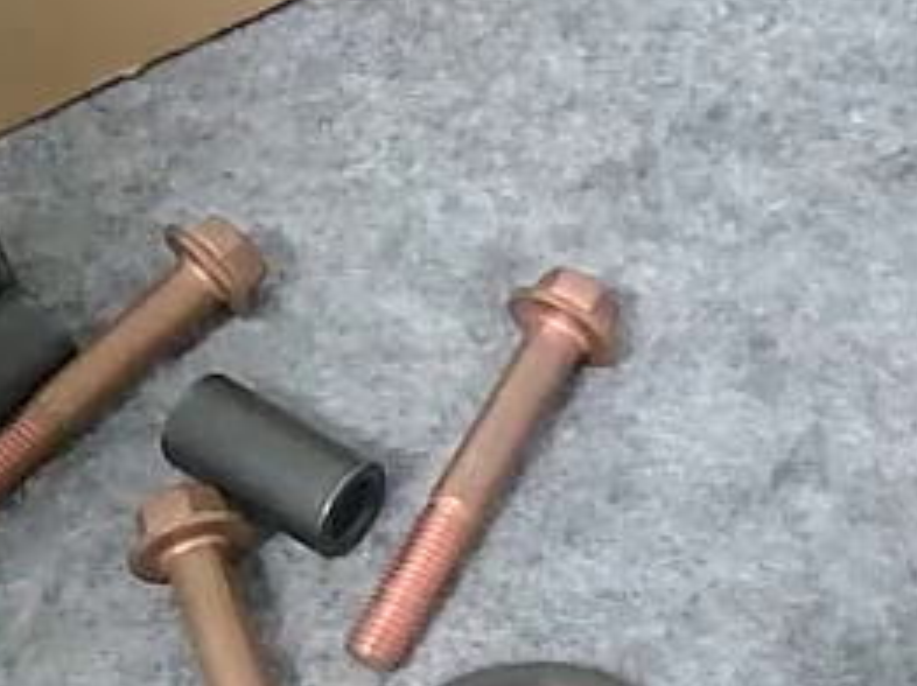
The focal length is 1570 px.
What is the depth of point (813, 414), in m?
0.275
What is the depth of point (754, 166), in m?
0.299
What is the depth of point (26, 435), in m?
0.272
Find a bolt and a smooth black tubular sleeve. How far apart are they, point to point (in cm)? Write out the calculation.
Bolt: pixel (568, 313), depth: about 26.8 cm
Smooth black tubular sleeve: pixel (225, 435), depth: about 26.0 cm
Offset across the image: about 6.0 cm
Depth offset = 26.8 - 26.0 = 0.8 cm
Total distance = sqrt(offset across the image^2 + depth offset^2) = sqrt(6.0^2 + 0.8^2) = 6.1 cm
